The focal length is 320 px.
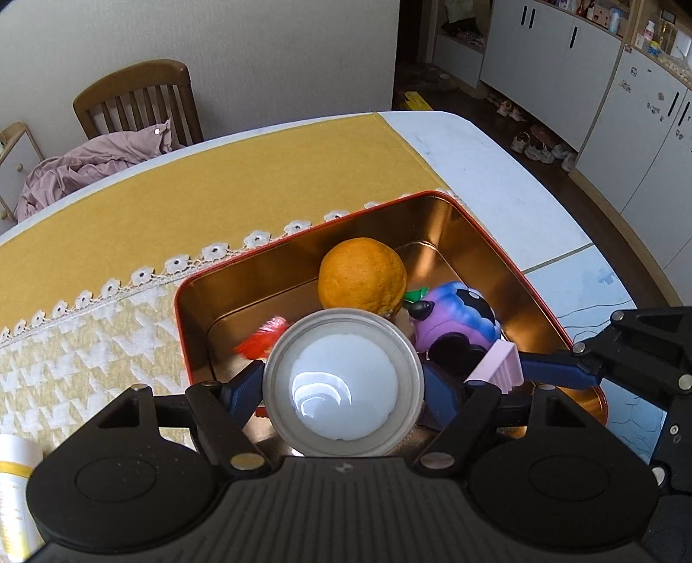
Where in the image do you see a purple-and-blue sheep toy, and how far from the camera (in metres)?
(453, 322), 0.154 metres

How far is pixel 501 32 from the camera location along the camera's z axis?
143.6cm

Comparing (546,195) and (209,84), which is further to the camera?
(209,84)

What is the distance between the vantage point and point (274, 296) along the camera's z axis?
0.696 feet

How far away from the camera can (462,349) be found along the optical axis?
0.154 meters

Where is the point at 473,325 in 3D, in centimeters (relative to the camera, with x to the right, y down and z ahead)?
(6.5, 1.8, 15.2)

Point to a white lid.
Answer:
(343, 381)

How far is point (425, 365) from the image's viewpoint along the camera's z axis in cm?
14.0

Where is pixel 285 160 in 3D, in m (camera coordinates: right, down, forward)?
(-0.060, -0.134, 0.315)

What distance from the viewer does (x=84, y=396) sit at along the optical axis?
180mm

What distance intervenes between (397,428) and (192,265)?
20.2 cm

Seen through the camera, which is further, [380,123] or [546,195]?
[380,123]

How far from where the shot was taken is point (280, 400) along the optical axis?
0.139 metres

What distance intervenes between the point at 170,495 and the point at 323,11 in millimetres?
1113

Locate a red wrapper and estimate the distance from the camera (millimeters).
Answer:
[262, 342], 197 millimeters

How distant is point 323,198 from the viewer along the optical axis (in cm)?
28.5

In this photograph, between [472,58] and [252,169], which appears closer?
[252,169]

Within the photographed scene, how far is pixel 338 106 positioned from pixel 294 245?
1.061m

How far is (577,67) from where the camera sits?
1.100 metres

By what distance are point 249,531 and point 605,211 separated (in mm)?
2053
